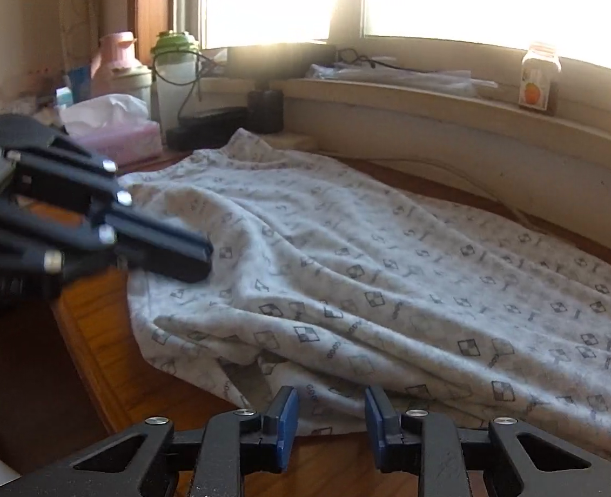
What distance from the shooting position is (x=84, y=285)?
0.271 metres

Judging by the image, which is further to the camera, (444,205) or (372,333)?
(444,205)

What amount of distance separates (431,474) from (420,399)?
10.7cm

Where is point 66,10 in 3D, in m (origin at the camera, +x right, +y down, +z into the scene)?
(-0.886, -0.909, 1.118)

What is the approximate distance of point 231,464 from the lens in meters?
0.071

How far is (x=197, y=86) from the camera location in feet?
2.359

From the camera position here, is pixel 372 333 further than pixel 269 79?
No

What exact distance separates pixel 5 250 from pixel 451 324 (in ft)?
0.658

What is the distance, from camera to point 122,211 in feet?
0.530

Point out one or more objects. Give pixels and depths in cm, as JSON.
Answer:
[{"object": "wooden table", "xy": [107, 349], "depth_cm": 20.9}, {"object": "jar", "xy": [539, 78], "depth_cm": 36.1}, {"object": "pink tissue box", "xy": [118, 132], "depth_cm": 53.9}, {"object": "pale grey garment", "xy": [431, 289], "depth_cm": 23.9}]

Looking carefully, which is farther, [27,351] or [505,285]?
[27,351]

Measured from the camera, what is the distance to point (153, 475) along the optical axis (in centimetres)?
6.9

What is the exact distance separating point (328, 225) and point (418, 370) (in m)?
0.171

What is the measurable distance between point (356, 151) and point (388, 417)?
18.90 inches

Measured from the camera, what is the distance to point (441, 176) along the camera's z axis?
1.514 ft

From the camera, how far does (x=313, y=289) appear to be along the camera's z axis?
23.0 centimetres

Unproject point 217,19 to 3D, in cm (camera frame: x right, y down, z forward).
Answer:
(-24.4, -63.4, 97.1)

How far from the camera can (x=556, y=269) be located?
0.266 m
